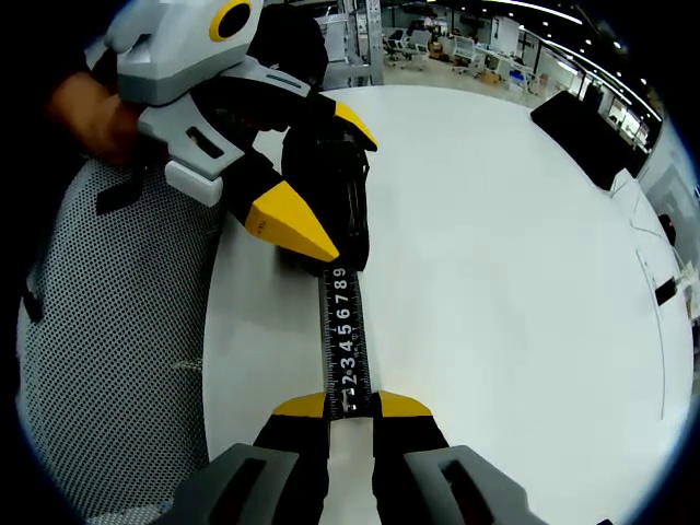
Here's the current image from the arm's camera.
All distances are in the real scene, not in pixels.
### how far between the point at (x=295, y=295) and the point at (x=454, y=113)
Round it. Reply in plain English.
Just about 14 in.

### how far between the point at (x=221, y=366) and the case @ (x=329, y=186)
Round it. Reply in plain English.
Just about 6 in.

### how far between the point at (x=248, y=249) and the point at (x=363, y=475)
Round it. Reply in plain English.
Just about 7 in.

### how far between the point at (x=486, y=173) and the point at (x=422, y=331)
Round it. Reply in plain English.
Just about 8 in.

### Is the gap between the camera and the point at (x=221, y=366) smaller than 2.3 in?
No.

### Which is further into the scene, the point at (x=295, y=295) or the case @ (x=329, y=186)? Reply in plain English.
The farther one is the point at (x=295, y=295).

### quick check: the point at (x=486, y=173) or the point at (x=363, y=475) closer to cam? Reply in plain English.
The point at (x=363, y=475).

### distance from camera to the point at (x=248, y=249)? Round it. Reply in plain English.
Approximately 7 in.

